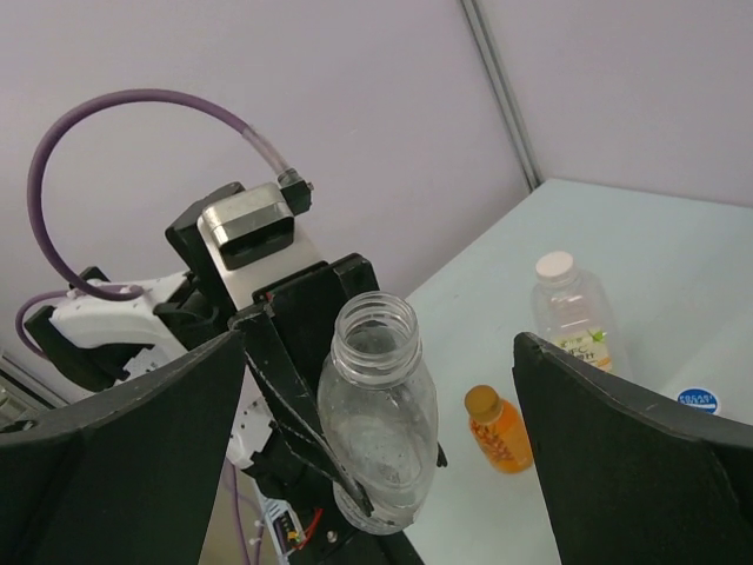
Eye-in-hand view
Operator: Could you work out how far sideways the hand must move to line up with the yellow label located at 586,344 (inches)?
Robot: 8.5 in right.
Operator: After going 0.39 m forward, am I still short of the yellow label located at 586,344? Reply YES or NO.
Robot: NO.
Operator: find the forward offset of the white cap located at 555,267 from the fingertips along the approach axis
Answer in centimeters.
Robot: 22.7 cm.
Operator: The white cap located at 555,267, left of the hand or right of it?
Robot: Right.
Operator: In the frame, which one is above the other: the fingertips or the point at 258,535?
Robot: The fingertips.
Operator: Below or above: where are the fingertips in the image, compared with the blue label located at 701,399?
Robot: Above.
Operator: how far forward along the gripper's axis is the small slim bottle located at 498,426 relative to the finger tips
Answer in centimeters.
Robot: 12.4 cm.
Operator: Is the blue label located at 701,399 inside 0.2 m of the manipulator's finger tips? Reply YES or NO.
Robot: NO.
